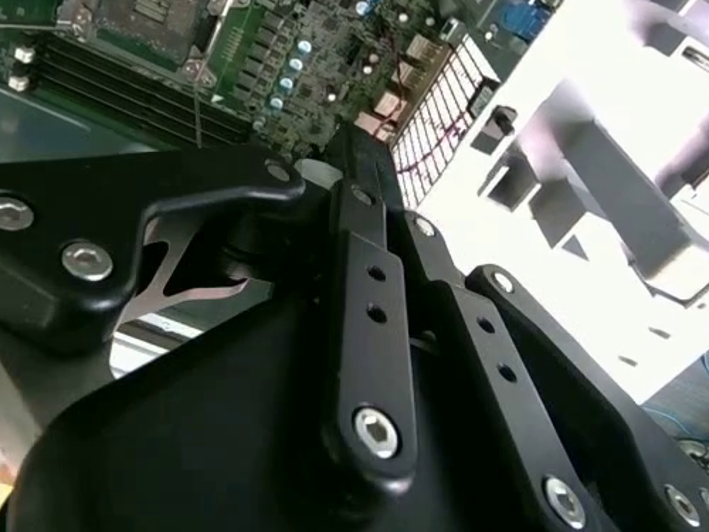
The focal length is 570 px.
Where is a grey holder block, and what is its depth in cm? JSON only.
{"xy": [675, 260], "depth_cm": 26.3}
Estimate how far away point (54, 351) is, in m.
0.070
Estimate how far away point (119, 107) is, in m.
0.368
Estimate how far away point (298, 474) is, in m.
0.063
